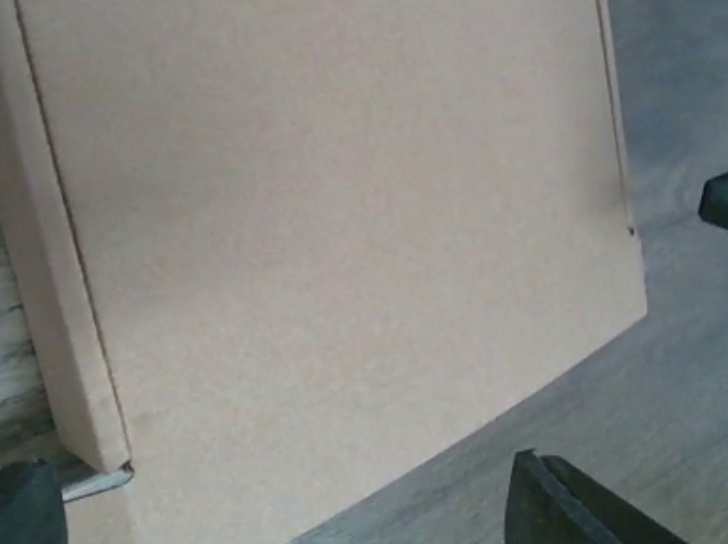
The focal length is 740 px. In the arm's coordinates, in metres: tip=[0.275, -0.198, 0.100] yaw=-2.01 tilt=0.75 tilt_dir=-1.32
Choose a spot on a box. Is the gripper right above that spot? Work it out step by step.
Box: pixel (288, 63)
Spot straight below the gripper: (102, 412)
Offset right in the picture ≈ 0.045 m
Offset up in the picture ≈ 0.074 m
Picture right, in the arm's axes = (cos(yaw), sin(yaw)) = (cos(-2.01), sin(-2.01)) = (-0.425, -0.905)
Picture up, in the arm's axes = (-sin(yaw), cos(yaw)) = (0.905, -0.425)
Move = offset right × picture right + offset up × picture up = 0.045 × (-0.425, -0.905) + 0.074 × (0.905, -0.425) = (0.048, -0.072) m
Goal = tip + move = (0.275, -0.198) + (0.048, -0.072) = (0.323, -0.270) m
Distance to move = √(0.048² + (-0.072)²) = 0.087 m
Lined up (within 0.02 m)? 0.087 ≥ 0.02, so no
